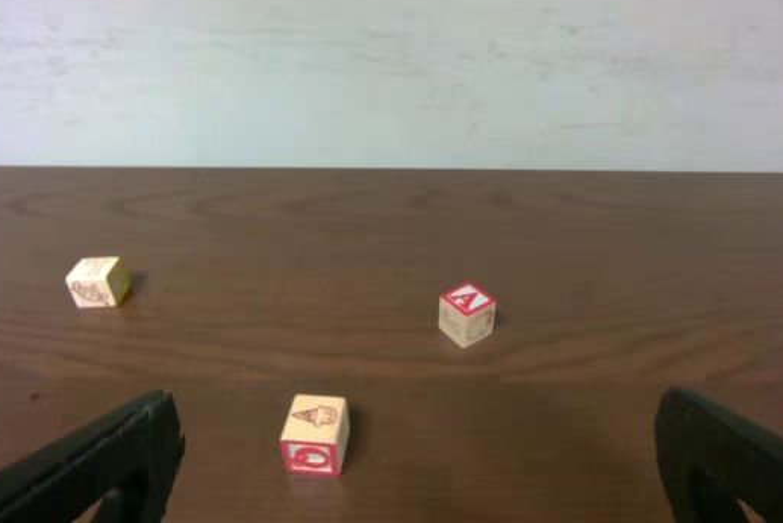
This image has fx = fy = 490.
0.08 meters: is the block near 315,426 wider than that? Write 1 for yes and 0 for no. 0
